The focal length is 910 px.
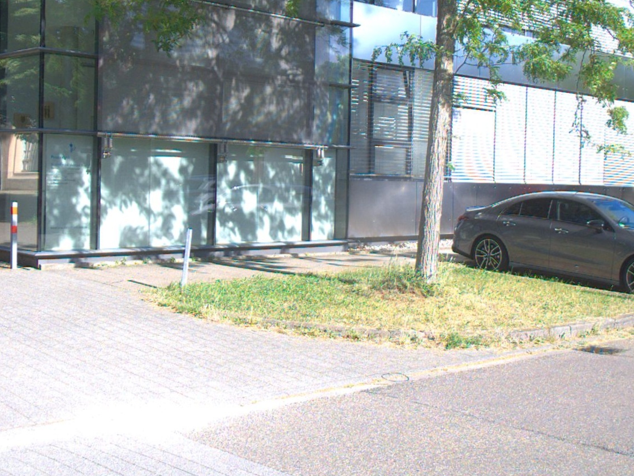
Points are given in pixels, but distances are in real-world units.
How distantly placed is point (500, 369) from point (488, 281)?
5.06m

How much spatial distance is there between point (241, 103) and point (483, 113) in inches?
303

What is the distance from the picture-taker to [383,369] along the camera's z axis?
27.1ft

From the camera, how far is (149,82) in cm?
1359

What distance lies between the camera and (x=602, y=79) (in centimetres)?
1469

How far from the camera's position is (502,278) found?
13792mm

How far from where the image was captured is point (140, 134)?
13588 mm

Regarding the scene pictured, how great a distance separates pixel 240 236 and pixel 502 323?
21.0 feet

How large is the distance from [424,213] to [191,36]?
433cm

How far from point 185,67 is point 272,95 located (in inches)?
76.0

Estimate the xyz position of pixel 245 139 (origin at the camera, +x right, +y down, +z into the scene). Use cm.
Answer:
(-119, -155, 1502)

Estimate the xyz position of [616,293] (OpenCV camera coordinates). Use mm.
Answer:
(4253, 742, 13278)

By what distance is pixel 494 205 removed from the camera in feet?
52.5

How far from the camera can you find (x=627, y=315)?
37.4 ft

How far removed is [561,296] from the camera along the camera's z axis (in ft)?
40.6

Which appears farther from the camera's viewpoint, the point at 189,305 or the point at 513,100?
the point at 513,100

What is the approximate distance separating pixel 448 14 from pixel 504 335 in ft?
13.7

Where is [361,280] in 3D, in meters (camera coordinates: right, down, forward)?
(0.60, 0.55, 12.45)

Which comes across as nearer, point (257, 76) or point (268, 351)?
point (268, 351)

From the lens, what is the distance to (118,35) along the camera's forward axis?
520 inches

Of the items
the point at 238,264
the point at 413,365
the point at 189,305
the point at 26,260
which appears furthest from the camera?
the point at 238,264

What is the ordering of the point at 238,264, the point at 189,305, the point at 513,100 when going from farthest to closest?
the point at 513,100, the point at 238,264, the point at 189,305

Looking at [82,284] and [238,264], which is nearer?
[82,284]
